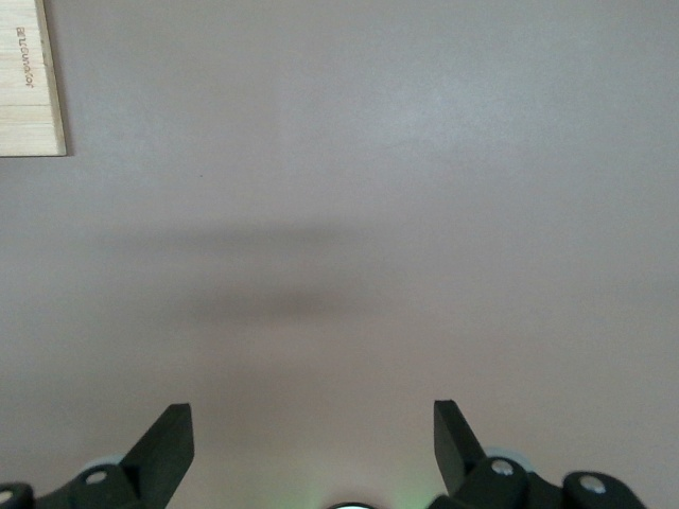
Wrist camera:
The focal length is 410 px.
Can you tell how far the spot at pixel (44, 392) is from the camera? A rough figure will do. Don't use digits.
Six hundred forty-seven millimetres
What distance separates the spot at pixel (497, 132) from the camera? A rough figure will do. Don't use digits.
Five hundred seventeen millimetres
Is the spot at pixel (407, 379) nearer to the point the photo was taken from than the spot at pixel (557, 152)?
No
